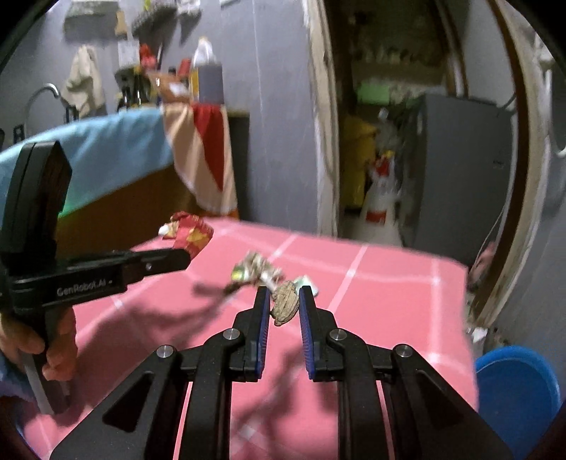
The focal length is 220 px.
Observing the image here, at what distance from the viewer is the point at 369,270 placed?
0.818ft

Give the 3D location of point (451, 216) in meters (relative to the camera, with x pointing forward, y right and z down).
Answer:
(0.749, 0.762, -0.085)

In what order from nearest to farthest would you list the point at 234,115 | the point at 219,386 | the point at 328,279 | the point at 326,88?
the point at 219,386
the point at 328,279
the point at 326,88
the point at 234,115

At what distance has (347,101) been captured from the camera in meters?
1.405

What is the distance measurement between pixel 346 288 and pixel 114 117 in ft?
1.436

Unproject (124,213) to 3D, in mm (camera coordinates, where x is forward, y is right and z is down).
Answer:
(310, -275, -39)

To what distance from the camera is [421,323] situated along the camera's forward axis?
15.3 cm

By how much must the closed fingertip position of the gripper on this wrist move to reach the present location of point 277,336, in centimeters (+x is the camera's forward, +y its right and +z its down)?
(5.1, -0.4, 5.4)

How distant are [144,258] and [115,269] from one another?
37 mm

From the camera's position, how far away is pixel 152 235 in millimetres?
381

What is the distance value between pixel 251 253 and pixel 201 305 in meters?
0.082

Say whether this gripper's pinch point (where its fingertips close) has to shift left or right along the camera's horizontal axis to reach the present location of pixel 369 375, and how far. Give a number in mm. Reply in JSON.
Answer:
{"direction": "right", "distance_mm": 27}

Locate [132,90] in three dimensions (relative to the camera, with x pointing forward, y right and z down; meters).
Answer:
(0.502, -0.525, -0.515)

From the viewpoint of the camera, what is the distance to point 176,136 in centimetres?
37.2

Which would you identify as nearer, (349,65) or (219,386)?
(219,386)

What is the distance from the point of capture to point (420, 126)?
71.6cm

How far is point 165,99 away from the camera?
483 mm

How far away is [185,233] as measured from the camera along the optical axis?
0.175 metres

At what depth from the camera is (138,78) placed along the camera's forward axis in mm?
474

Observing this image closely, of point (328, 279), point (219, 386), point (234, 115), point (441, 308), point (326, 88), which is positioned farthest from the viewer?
point (234, 115)

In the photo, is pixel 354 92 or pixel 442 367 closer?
pixel 442 367

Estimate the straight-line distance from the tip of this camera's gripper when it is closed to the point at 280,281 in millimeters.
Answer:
125

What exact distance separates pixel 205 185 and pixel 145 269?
387mm

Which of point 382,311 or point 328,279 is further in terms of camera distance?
point 328,279

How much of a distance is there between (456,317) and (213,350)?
0.222 metres

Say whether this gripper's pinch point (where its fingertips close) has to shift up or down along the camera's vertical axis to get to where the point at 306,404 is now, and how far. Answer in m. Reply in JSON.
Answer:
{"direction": "down", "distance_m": 0.081}

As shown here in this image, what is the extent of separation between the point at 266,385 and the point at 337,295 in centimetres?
12.2
